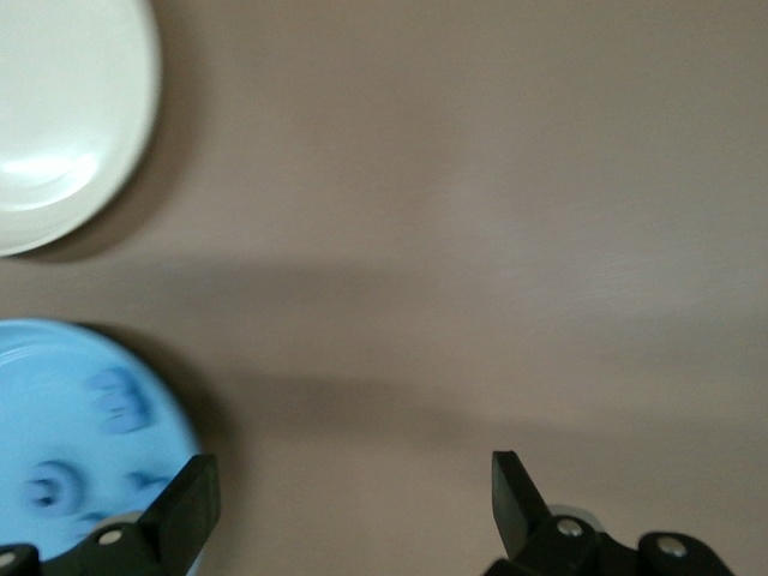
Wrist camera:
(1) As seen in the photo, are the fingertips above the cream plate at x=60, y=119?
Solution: No.
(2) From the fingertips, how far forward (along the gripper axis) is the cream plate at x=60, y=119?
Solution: Roughly 12.5 centimeters.
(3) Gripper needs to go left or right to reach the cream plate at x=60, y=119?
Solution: Left, I think.
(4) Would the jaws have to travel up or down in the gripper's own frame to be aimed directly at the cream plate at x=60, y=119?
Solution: The gripper should go up.
